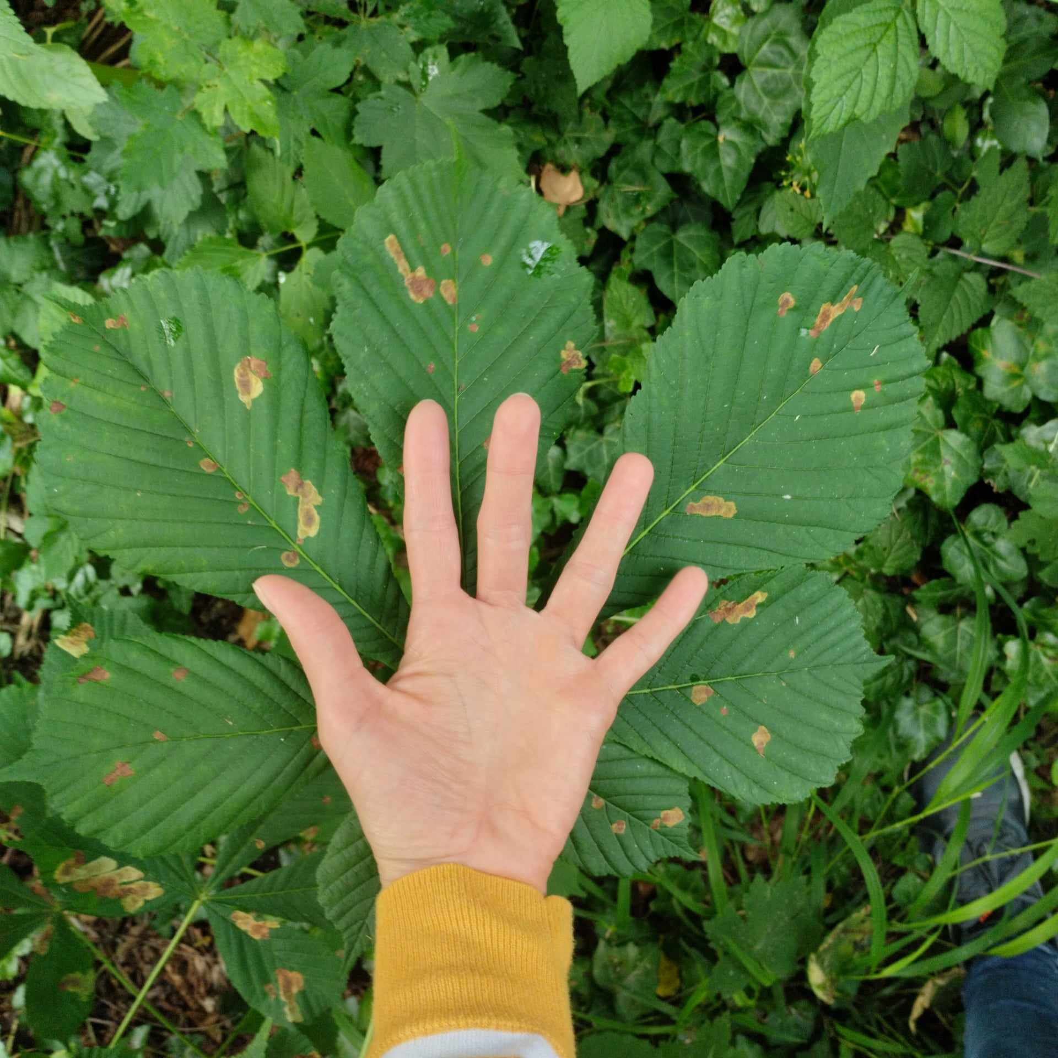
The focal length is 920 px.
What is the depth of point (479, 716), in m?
0.429
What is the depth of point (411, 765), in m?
0.413
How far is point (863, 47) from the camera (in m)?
0.521
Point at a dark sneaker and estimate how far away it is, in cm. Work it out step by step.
Location: (981, 836)
Edge pixels: (949, 737), (998, 921)
Size in the image = sqrt((998 - 949)**2 + (921 - 737)**2) = 190 px
Actual size ~ 18.0 cm
Depth = focal length * actual size / size in the image = 920 * 18.0 / 190 = 87.2 cm
